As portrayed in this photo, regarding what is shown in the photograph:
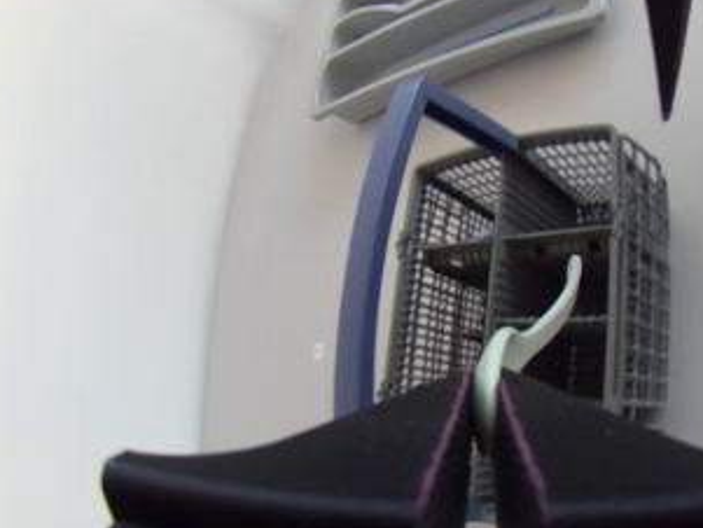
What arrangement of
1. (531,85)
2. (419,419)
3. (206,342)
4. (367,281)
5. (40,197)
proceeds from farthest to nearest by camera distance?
(206,342), (40,197), (531,85), (367,281), (419,419)

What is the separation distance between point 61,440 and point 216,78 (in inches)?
24.57

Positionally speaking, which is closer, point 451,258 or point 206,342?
point 451,258

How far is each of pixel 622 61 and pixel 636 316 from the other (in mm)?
263

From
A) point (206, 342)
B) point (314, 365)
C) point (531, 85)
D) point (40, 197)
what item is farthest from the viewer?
point (206, 342)

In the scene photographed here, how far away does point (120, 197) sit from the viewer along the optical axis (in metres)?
0.730

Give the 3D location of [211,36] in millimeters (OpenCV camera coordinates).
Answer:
(-269, -396, 871)

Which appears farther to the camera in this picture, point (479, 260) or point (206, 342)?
point (206, 342)

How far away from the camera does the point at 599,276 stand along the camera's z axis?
1.014 feet

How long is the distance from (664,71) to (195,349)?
2.414 feet

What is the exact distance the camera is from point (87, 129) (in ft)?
2.301

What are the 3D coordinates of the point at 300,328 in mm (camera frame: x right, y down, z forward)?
(-61, 74, 614)

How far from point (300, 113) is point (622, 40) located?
0.485m

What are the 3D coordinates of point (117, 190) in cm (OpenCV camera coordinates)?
(-35.1, -10.2, 72.8)

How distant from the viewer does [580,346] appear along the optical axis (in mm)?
339

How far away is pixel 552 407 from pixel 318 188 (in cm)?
60.5

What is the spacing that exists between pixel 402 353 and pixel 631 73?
0.977 ft

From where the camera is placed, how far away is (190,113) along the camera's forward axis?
831 millimetres

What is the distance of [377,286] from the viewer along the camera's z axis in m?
0.221

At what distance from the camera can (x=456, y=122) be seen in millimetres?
276

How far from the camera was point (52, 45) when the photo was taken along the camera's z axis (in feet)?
2.171

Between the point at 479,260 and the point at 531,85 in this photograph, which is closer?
the point at 479,260

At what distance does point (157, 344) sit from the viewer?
73.5 cm
